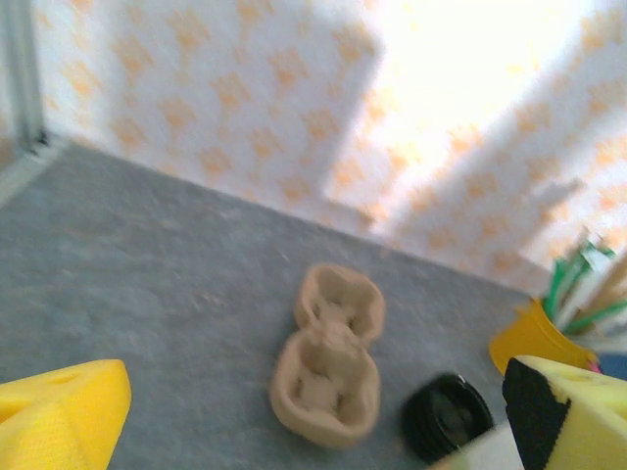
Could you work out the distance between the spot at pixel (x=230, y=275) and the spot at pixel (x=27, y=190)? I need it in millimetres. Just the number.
296
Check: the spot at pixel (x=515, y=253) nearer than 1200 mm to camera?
Yep
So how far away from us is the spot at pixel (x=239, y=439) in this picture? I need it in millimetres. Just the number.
384
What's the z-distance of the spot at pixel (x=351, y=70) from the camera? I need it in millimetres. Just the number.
537
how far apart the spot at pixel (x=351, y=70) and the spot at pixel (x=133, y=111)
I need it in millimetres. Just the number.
340
